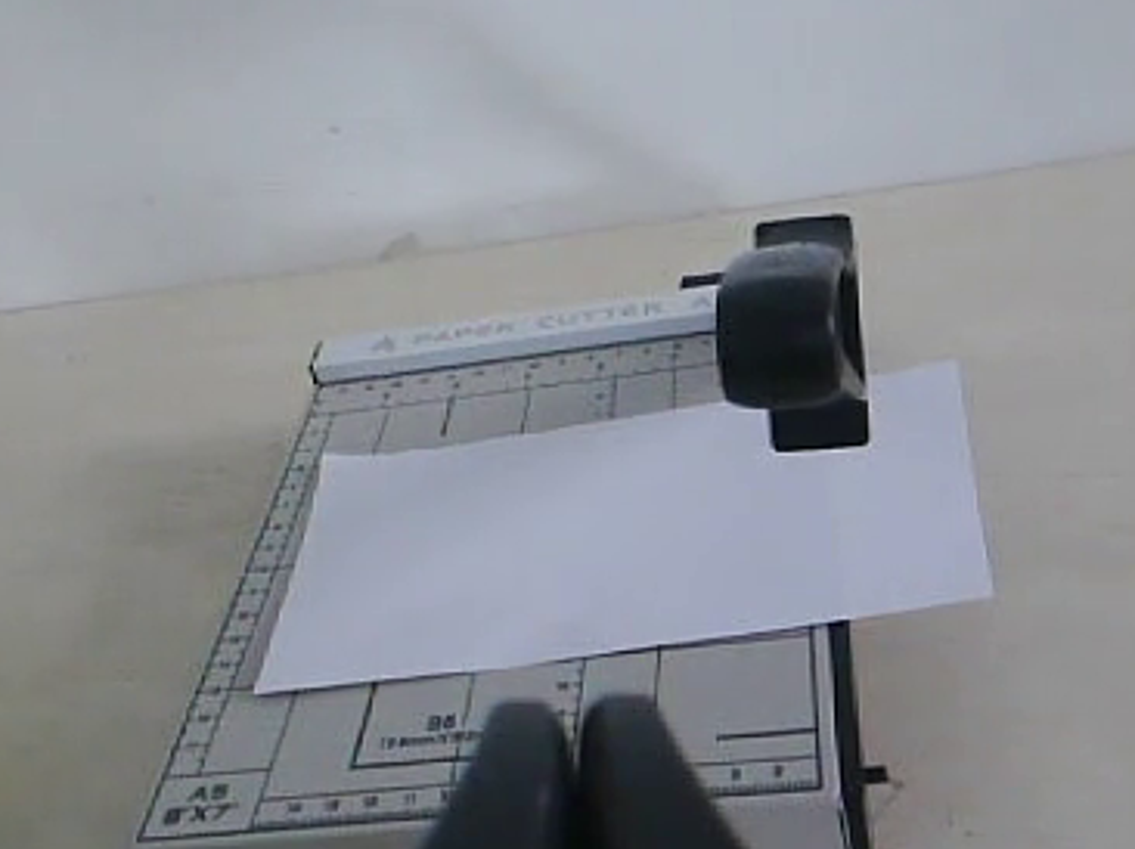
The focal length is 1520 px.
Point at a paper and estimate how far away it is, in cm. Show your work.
Pixel: (662, 528)
Endpoints: (293, 582), (970, 481)
Apparent size = sqrt((970 - 293)**2 + (582 - 481)**2) = 684 px
Real size ~ 20.4 cm
Depth = focal length * real size / apparent size = 1520 * 20.4 / 684 = 45.3 cm
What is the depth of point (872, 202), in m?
0.664
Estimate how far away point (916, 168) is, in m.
0.663
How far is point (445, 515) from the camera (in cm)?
47.8
